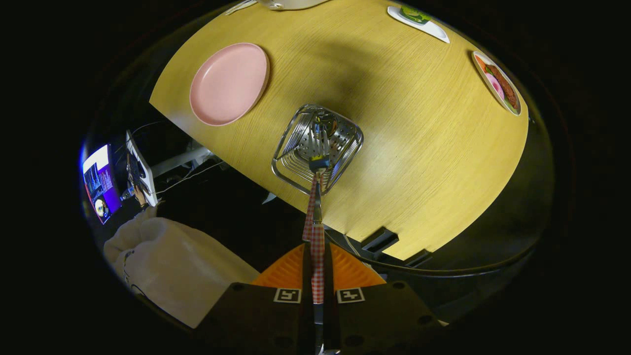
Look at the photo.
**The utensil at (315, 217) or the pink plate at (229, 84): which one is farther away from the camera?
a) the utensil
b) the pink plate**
b)

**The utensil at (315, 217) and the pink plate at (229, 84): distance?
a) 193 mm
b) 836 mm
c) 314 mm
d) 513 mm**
c)

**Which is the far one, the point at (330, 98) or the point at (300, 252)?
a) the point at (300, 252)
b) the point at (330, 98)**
b)

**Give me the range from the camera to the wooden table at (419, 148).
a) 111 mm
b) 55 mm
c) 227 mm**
c)

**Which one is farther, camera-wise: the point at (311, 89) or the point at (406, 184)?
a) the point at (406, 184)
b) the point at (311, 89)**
a)

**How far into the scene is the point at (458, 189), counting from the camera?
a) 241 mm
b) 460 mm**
a)

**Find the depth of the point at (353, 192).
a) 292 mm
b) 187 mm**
a)

